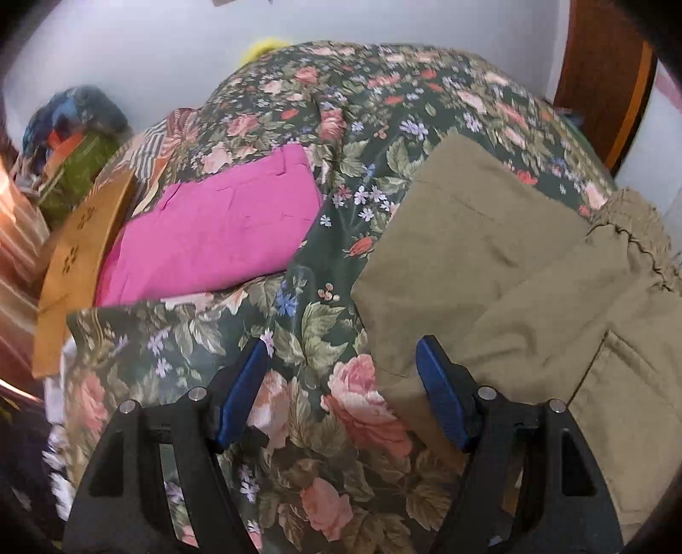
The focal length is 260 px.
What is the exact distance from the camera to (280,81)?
399mm

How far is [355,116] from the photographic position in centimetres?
25.6

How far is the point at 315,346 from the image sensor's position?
0.147 metres

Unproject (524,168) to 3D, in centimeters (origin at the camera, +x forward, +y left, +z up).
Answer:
(21.2, -19.3, 11.3)

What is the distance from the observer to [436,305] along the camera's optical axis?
12.9 centimetres

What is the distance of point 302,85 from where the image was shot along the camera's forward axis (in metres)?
0.389

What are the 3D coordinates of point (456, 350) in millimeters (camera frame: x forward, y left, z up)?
(113, -54, -36)

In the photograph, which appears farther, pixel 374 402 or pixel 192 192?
pixel 192 192

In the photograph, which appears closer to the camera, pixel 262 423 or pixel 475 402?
pixel 475 402

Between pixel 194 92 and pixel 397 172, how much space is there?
1.434 meters

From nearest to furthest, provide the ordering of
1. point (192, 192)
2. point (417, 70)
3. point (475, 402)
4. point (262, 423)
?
1. point (475, 402)
2. point (262, 423)
3. point (192, 192)
4. point (417, 70)

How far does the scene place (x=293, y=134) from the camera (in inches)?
12.57

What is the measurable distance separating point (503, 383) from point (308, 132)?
334 mm

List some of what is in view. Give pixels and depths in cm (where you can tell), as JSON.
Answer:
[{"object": "brown cardboard box", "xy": [72, 272]}, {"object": "folded pink garment", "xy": [212, 230], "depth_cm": 21.5}, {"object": "pants", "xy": [489, 264], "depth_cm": 13.4}]

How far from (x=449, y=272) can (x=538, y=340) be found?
6.3cm

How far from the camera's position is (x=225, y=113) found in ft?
1.259

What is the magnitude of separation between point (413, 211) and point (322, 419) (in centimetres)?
13.5

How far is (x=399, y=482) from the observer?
90mm
